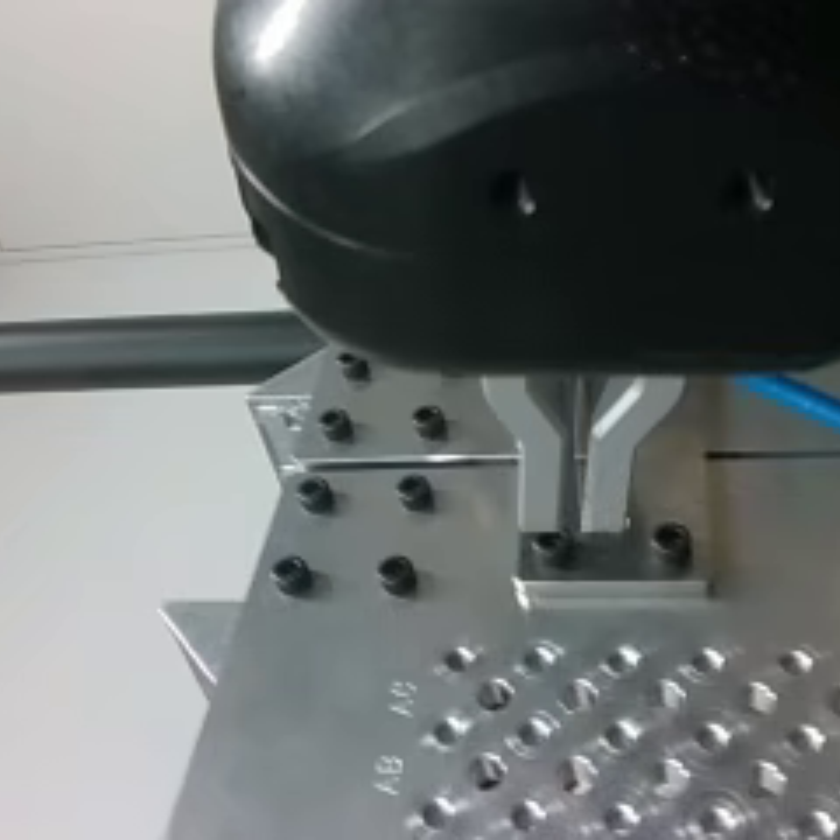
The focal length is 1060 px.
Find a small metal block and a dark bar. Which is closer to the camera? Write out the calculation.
Small metal block: at (610, 582), depth: about 26.8 cm
Dark bar: at (5, 355), depth: about 44.2 cm
Compare the depths: 26.8 < 44.2
Answer: small metal block
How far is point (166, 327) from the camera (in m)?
0.434
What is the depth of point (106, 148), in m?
1.608
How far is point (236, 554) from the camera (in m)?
1.265
